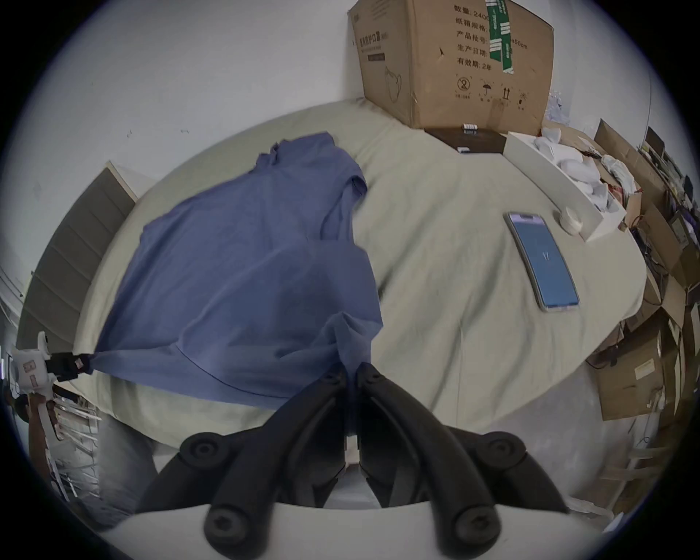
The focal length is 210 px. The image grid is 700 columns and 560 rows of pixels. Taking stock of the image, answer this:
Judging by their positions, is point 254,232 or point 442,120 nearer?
point 254,232

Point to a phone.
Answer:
[542,262]

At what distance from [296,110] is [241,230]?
90.1 cm

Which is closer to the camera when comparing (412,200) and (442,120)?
(412,200)

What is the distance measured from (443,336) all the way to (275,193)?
33.9cm

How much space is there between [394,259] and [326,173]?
8.18 inches

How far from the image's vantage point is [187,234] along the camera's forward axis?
13.12 inches

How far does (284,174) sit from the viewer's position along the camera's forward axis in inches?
14.03

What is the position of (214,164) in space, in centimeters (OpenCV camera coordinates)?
(-48.2, -41.0, 55.6)

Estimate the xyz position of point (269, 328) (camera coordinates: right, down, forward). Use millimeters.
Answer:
(-82, 49, 197)

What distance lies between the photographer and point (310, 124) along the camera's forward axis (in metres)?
0.570

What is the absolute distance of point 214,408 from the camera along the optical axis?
17.1cm

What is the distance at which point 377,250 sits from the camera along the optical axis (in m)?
0.245

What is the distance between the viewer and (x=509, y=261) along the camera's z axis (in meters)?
0.208

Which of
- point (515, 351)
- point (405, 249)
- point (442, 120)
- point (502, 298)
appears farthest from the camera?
point (442, 120)

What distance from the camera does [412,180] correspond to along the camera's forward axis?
12.23 inches

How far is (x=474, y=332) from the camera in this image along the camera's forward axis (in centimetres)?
17.5
